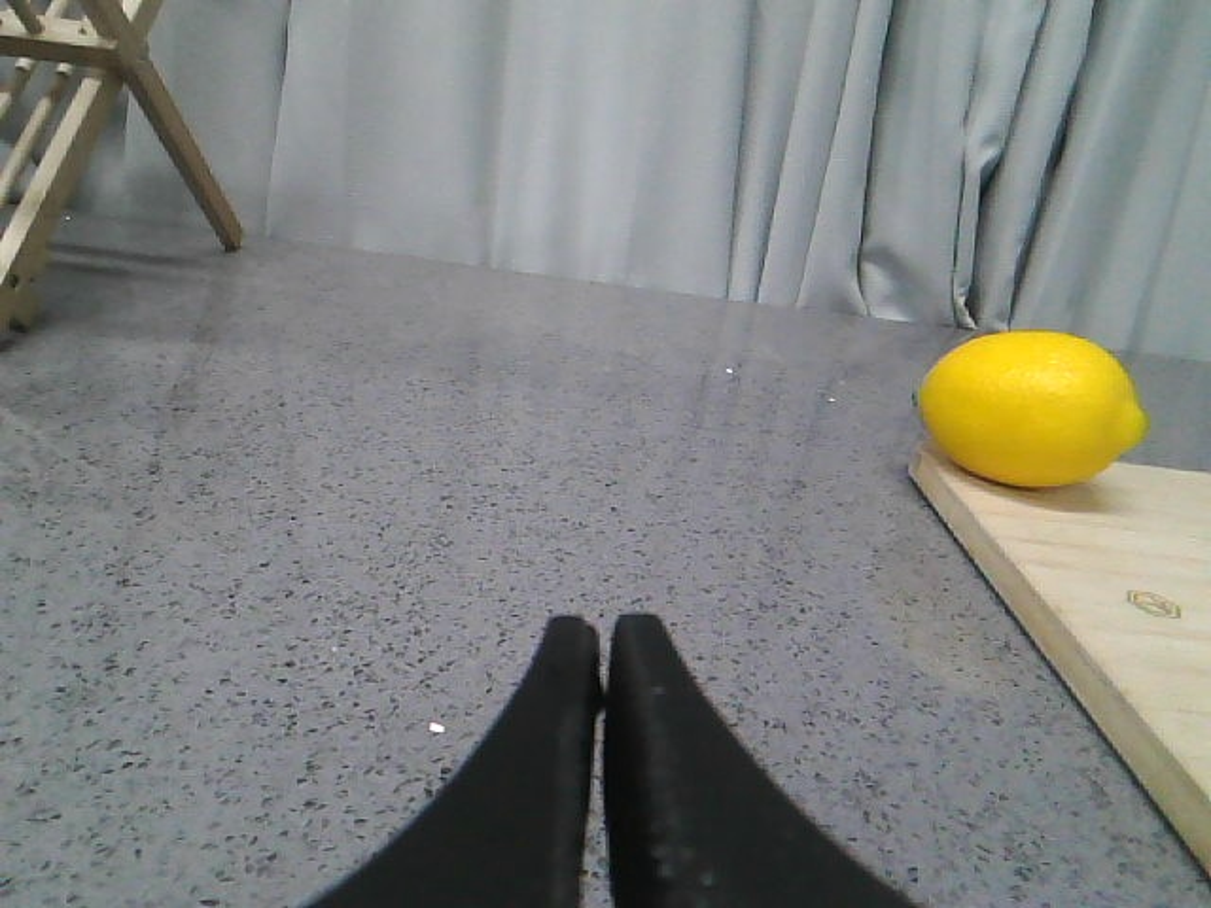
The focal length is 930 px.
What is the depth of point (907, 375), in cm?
62.7
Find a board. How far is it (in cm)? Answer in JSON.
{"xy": [1100, 562], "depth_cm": 35.1}
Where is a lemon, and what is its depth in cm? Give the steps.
Pixel: (1028, 407)
Opposite edges: (1019, 331), (1045, 484)
Apparent span = √((1045 − 1019)² + (484 − 331)²) = 155 px
Real span ≈ 6.5 cm
Depth = focal length × real span ÷ apparent span = 930 × 6.5 ÷ 155 = 39.0 cm
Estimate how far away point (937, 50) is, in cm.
69.5
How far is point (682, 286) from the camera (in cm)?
78.2
